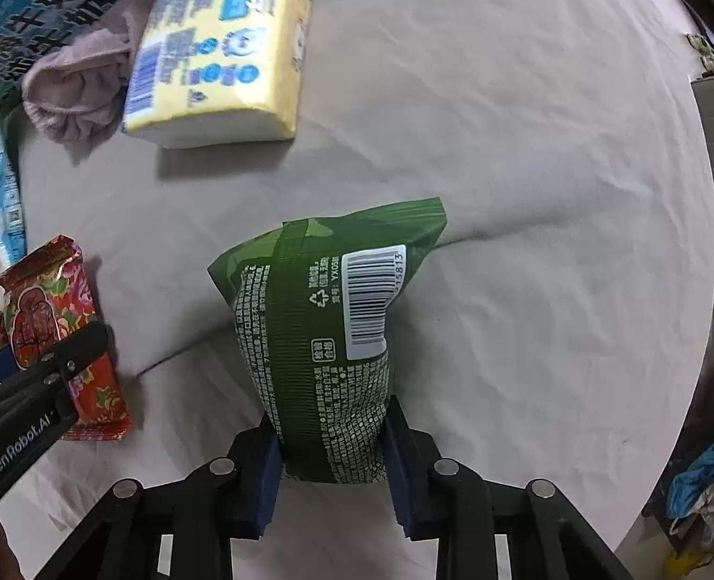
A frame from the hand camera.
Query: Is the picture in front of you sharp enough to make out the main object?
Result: Yes, the main object is fairly clear and evenly lit, though its smallest print is hard to read.
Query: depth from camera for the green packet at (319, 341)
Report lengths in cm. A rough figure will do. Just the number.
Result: 8
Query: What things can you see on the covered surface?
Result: I can see a green packet, a yellow and white pack, a red patterned packet, a crumpled pinkish cloth and part of a blue packet.
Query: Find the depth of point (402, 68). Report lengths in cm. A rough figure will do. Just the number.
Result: 11
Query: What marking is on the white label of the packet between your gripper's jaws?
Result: The white label has a barcode of black lines with digits beside it.
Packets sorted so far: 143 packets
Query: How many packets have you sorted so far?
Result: 143 packets
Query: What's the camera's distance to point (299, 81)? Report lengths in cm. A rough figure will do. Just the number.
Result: 12
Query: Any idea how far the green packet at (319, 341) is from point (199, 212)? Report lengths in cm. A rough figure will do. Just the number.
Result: 9
